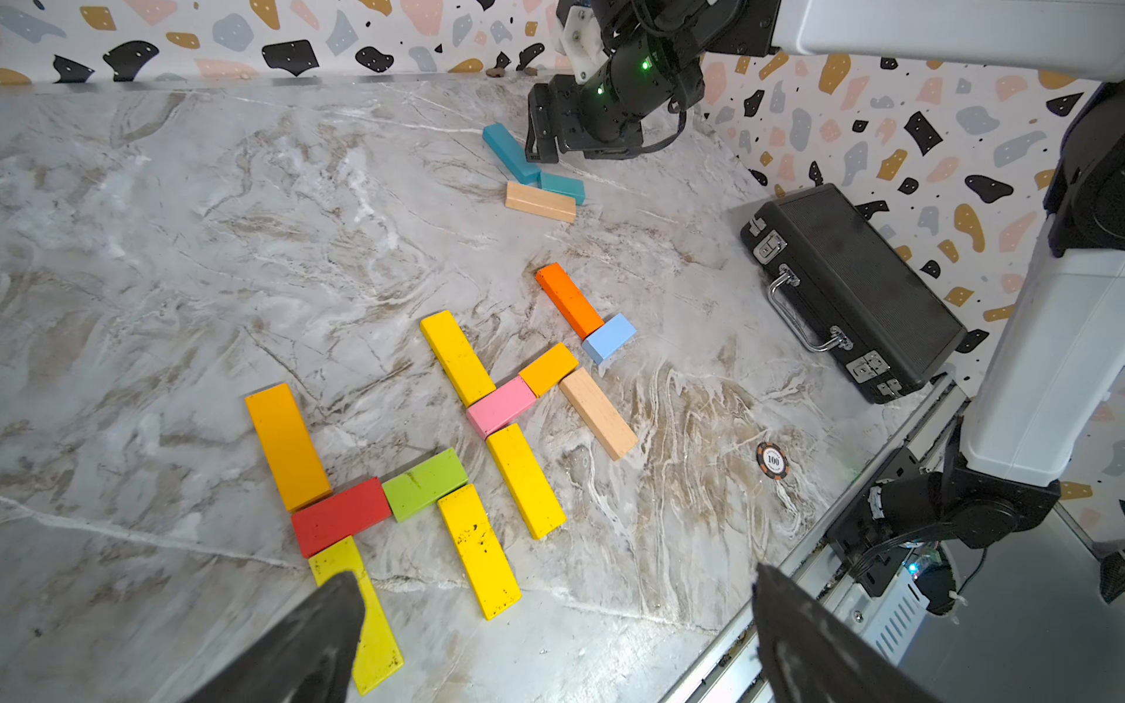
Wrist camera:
depth to the lime-yellow bar at pixel <378, 640>	26.2 centimetres.
Euclidean the lime-yellow bar at pixel <378, 640>–the orange bar at pixel <287, 443>	14.7 centimetres.
object length the orange bar at pixel <287, 443>	9.3 centimetres.
